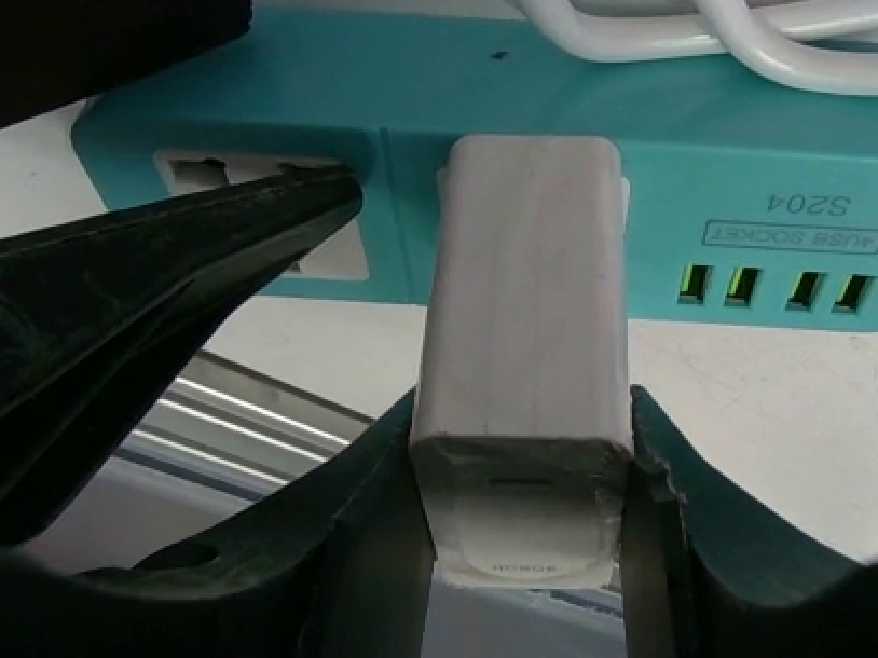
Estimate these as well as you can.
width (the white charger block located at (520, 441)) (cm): 2.7
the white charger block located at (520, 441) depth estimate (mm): 106
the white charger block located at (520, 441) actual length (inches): 2.8
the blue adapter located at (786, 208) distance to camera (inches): 5.8
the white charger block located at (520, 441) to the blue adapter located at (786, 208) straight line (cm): 6.9
